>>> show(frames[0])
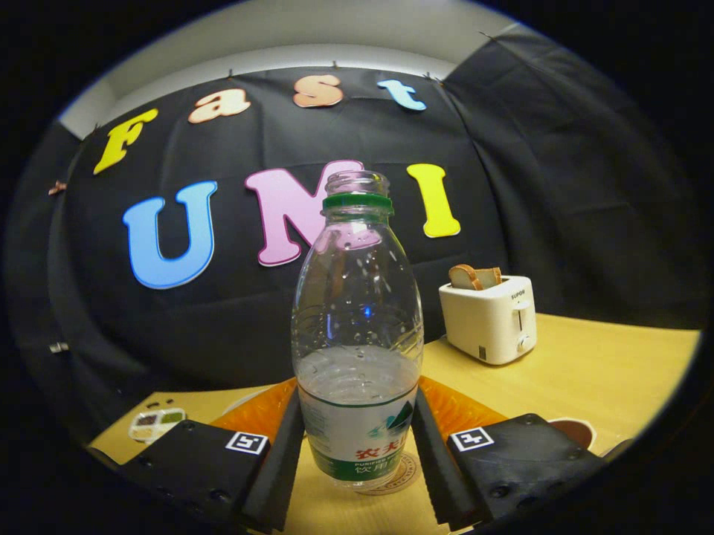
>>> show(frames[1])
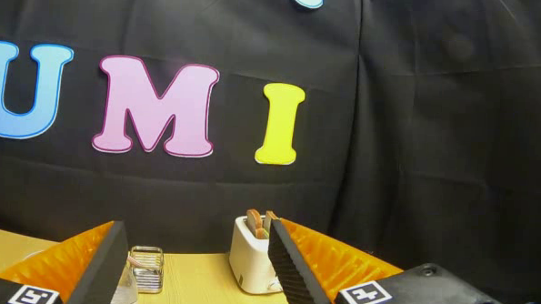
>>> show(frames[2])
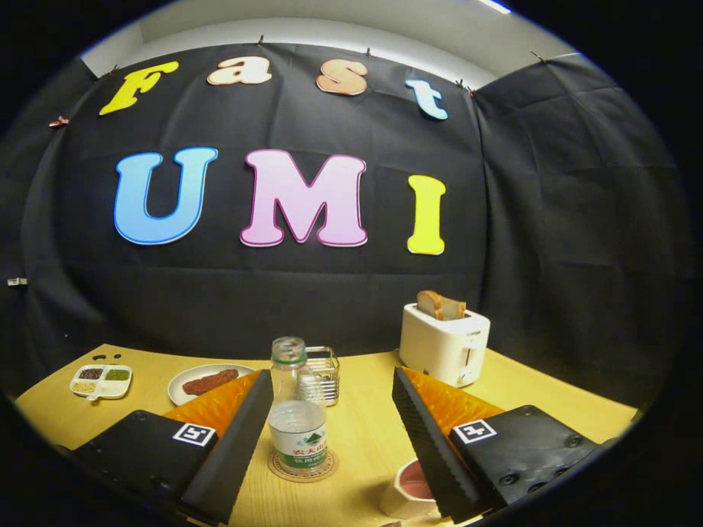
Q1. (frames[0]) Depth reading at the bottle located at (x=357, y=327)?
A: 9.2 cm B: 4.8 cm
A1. A

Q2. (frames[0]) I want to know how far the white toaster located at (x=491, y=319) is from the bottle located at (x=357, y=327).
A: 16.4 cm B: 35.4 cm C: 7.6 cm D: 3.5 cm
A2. B

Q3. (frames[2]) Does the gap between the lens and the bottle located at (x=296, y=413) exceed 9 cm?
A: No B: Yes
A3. B

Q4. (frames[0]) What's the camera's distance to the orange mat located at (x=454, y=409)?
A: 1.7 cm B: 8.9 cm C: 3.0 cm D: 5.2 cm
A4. B

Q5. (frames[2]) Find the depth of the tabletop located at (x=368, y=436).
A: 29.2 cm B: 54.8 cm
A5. A

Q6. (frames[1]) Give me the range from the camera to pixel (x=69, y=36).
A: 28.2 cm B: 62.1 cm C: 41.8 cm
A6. B

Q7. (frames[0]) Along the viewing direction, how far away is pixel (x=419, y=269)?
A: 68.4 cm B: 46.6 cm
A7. A

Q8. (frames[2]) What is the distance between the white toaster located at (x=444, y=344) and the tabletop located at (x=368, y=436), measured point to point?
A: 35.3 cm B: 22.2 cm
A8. B

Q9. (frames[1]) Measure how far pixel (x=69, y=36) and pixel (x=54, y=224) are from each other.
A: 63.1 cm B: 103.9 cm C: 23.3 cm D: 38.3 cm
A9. A

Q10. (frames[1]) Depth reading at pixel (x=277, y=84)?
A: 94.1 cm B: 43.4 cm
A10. A

